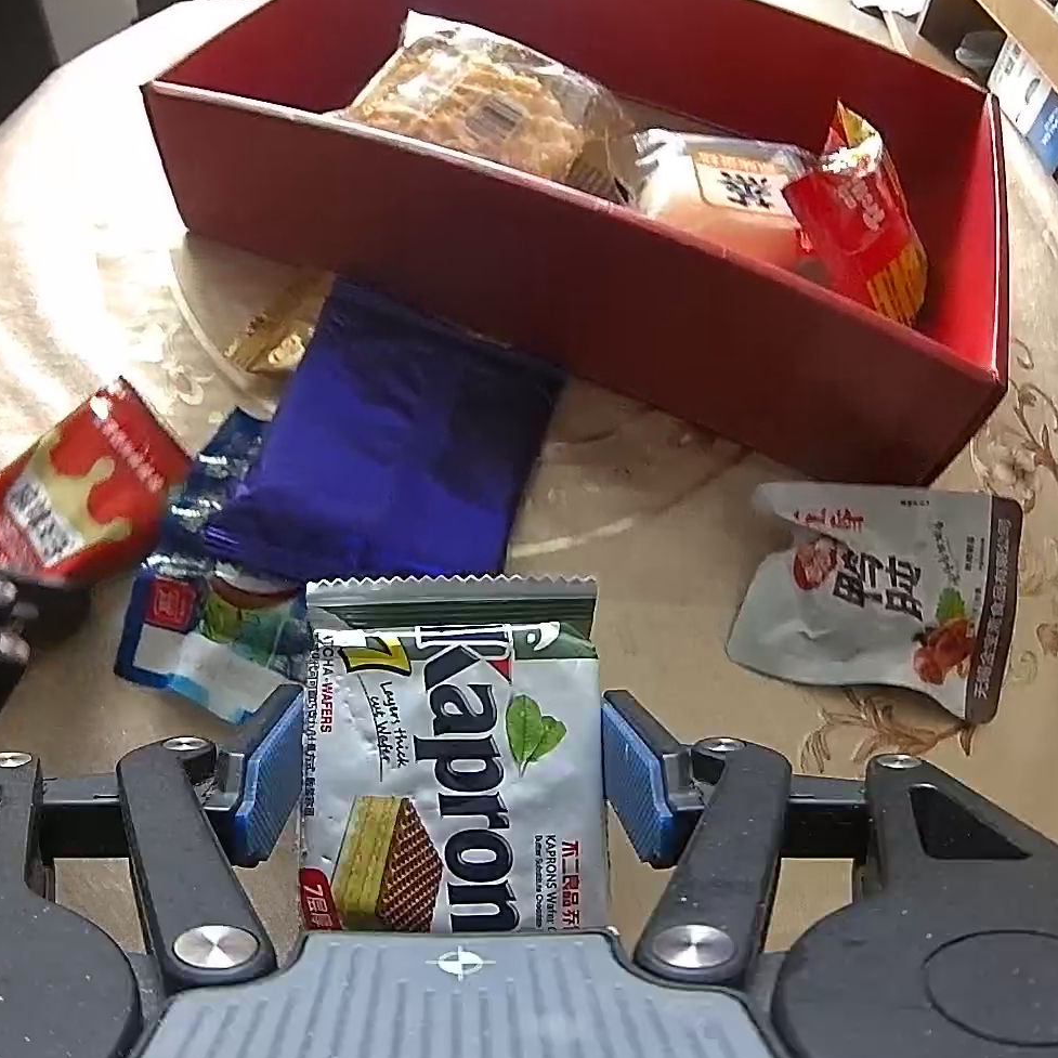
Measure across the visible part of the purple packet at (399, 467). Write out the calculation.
Physical span: about 6.9 cm
Edges: (275, 416), (515, 515)
Span in the image = sqrt((515 - 275)^2 + (515 - 416)^2) = 260 px
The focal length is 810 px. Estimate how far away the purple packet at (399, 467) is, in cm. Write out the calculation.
Depth = focal length * physical span / span in the image = 810 * 6.9 / 260 = 21.5 cm
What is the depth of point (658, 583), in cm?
22.0
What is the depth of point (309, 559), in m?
0.199
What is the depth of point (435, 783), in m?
0.127
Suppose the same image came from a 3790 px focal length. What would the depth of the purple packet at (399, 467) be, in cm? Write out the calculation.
Depth = focal length * physical span / span in the image = 3790 * 6.9 / 260 = 100.6 cm
